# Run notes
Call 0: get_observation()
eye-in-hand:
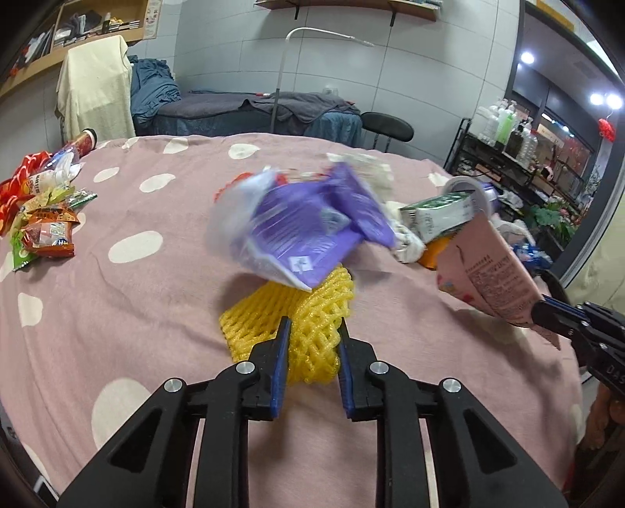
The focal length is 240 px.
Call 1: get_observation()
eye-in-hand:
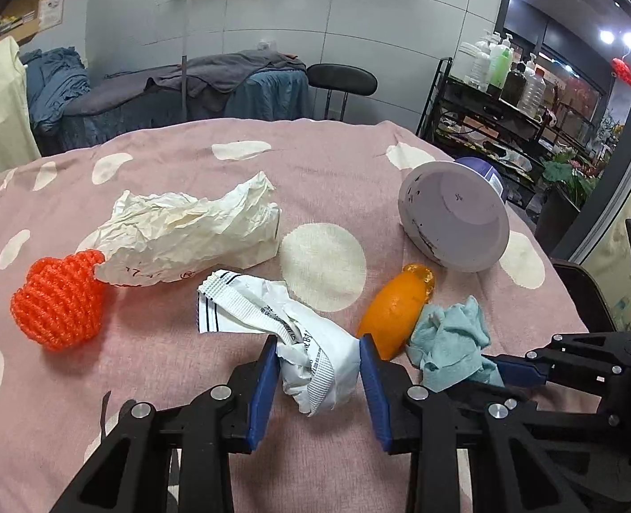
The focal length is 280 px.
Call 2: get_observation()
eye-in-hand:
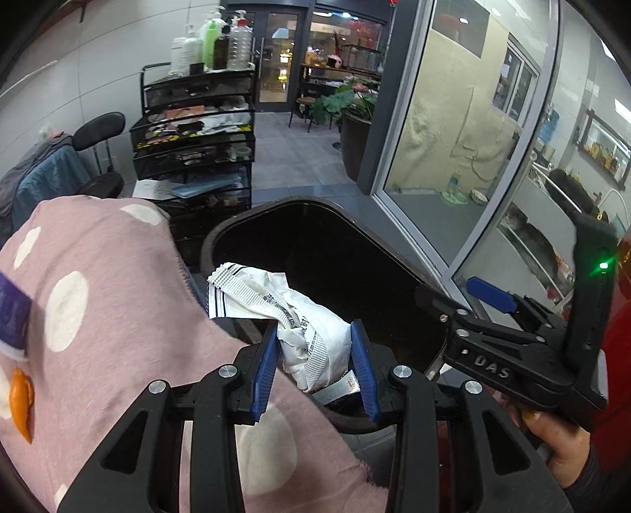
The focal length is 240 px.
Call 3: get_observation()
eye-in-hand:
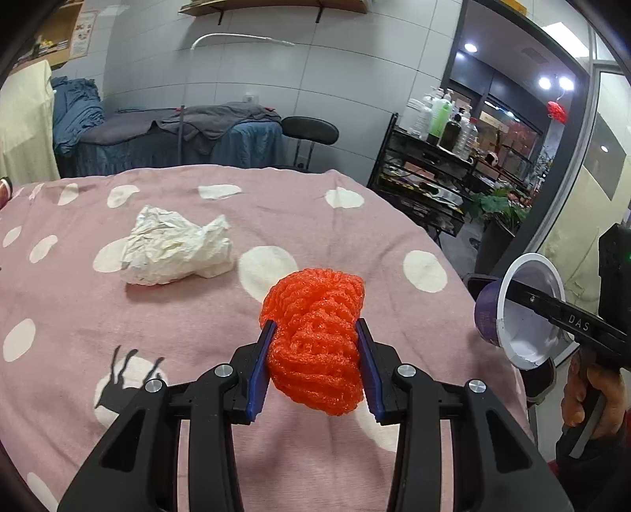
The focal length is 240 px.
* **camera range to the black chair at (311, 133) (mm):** 1151
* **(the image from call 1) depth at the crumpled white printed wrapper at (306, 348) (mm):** 107
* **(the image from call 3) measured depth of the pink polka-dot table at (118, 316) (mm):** 163
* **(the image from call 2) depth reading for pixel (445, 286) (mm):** 1134
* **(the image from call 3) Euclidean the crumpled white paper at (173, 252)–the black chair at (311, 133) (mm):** 1192
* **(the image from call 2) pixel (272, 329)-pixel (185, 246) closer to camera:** pixel (272, 329)
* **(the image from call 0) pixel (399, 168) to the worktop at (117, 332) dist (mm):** 490
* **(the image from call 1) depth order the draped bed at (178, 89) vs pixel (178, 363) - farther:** draped bed at (178, 89)
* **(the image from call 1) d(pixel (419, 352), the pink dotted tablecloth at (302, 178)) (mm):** 179
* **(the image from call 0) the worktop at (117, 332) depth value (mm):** 137
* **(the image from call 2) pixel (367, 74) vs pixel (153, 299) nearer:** pixel (153, 299)
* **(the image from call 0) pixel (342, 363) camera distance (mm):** 85
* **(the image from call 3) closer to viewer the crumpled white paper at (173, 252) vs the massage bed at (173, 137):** crumpled white paper
